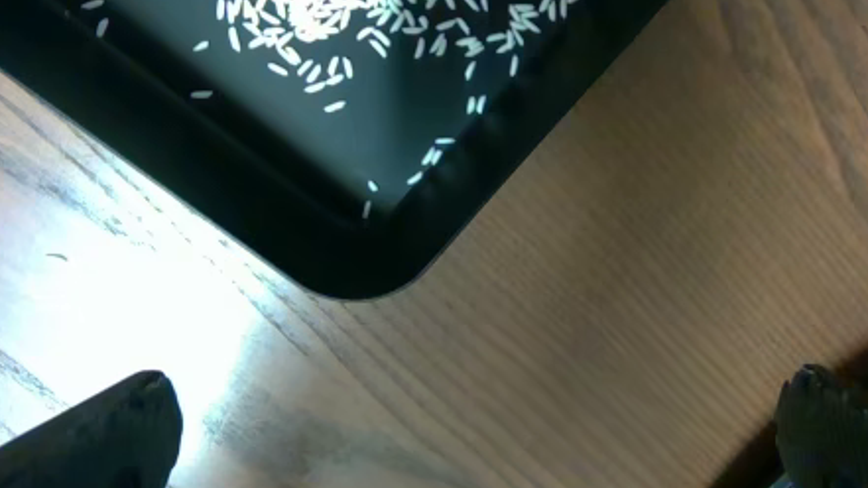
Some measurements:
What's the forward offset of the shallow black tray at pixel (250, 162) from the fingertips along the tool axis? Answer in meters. 0.111m.
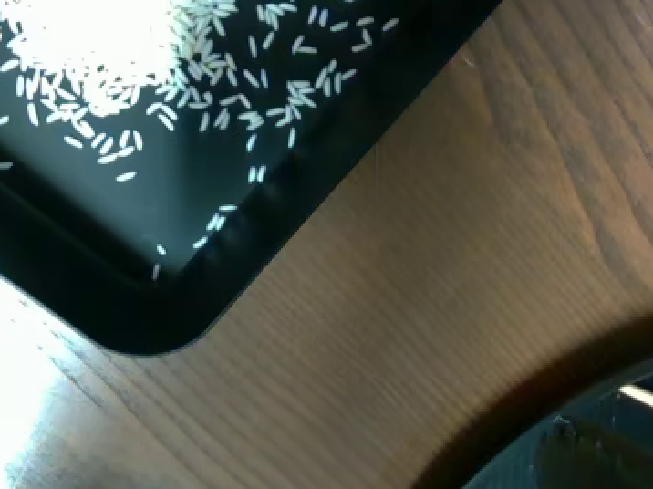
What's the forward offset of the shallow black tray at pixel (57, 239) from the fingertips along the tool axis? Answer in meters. 0.110m.
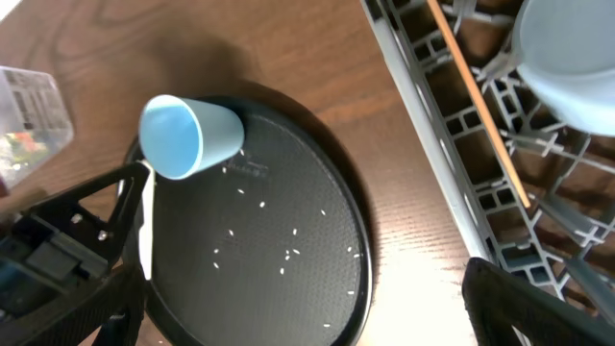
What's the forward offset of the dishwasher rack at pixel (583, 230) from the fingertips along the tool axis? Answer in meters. 0.070m.
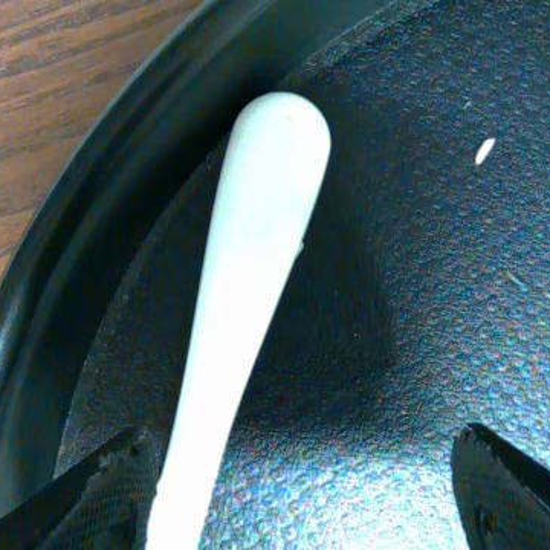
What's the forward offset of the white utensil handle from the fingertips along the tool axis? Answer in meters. 0.038m.
